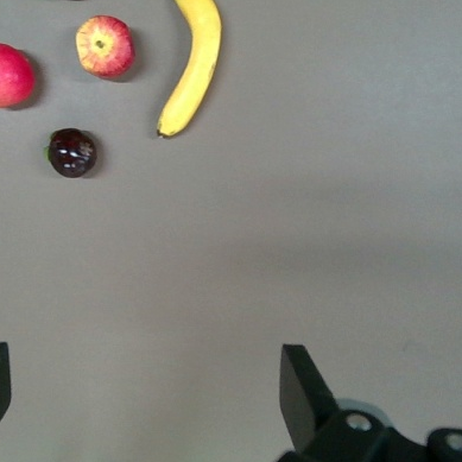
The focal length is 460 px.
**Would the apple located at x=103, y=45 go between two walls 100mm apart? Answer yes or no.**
yes

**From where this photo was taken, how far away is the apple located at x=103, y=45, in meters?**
0.520m

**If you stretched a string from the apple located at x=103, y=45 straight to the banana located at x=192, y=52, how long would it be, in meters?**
0.106m

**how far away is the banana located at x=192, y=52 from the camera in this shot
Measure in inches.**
21.7in

